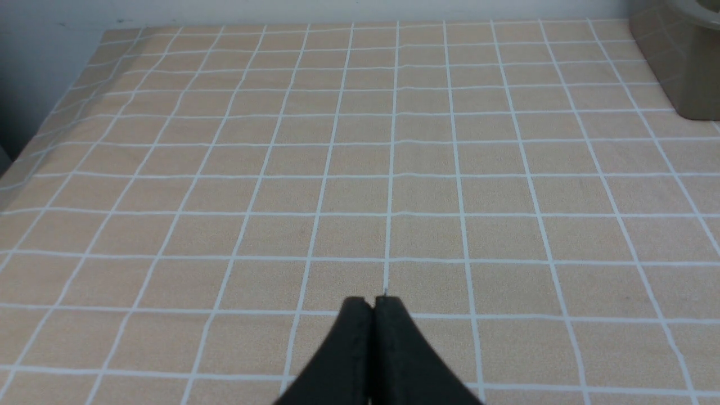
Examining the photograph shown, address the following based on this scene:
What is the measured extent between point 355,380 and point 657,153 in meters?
0.349

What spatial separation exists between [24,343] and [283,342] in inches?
5.39

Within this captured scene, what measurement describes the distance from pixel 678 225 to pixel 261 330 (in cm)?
25.1

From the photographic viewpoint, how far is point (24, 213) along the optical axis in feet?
1.128

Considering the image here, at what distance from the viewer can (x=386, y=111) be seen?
1.347 ft

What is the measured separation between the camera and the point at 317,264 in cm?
29.9

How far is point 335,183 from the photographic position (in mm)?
350

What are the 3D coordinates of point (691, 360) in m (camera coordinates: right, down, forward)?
(0.158, 0.073, 0.244)

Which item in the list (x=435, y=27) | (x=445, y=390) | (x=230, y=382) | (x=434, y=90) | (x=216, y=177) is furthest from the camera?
(x=435, y=27)

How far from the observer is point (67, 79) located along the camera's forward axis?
614 millimetres

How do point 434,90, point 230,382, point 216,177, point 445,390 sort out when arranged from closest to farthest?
point 445,390 → point 230,382 → point 216,177 → point 434,90

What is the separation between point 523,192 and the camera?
1.095ft

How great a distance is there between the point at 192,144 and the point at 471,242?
22.6 cm

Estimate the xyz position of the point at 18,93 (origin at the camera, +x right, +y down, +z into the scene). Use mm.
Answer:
(-428, -143, 633)

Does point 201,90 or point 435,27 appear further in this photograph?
point 435,27

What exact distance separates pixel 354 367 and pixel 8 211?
0.354m

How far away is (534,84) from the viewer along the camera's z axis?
42.8 cm

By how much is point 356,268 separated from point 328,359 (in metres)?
0.208

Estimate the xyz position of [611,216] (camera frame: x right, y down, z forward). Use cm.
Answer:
(15.3, 0.5, 31.4)

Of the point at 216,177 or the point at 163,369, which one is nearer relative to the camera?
the point at 163,369

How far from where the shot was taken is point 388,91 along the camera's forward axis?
1.420 ft

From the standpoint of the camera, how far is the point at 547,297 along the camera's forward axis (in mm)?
274

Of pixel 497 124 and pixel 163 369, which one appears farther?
pixel 497 124
